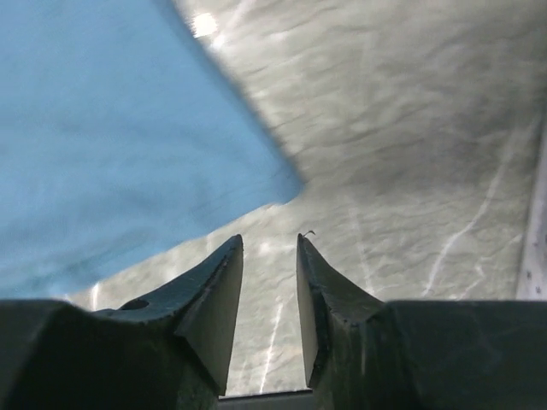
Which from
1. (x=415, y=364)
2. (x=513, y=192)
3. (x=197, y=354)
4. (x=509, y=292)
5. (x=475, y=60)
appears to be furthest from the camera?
(x=509, y=292)

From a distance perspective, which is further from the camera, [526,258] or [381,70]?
[526,258]

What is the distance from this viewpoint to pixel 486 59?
158mm

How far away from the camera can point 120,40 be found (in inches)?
6.44

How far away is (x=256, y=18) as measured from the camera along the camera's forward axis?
157mm

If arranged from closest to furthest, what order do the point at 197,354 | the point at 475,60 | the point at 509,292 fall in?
the point at 197,354 → the point at 475,60 → the point at 509,292

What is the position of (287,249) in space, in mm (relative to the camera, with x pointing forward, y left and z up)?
(208, -4, -29)

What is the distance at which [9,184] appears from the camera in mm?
199

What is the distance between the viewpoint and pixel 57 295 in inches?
9.21

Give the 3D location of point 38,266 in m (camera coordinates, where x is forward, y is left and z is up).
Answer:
(0.224, 0.163, -0.043)

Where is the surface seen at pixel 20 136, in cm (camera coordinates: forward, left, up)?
(18.7, 14.6, 3.8)

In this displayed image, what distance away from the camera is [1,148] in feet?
0.624

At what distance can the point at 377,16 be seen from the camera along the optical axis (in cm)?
15.4

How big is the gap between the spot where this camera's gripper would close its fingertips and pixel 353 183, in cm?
6.7

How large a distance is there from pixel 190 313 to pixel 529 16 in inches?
7.38

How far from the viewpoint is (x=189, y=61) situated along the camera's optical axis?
16.6cm

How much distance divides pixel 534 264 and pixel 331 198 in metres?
0.127

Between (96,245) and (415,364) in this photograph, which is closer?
(415,364)

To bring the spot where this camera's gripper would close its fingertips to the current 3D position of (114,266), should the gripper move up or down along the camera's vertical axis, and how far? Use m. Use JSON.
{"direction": "down", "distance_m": 0.024}

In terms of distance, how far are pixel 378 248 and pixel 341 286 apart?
0.123 m

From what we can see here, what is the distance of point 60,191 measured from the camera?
20.0 centimetres

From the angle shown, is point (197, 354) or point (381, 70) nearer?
point (197, 354)

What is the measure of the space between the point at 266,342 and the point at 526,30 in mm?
235

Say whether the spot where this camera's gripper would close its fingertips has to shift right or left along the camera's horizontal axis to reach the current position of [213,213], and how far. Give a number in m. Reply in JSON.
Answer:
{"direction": "left", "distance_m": 0.035}

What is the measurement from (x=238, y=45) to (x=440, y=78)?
0.100m

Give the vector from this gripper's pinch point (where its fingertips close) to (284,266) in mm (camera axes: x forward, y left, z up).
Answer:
(64, -8, -21)

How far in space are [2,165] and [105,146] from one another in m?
0.066
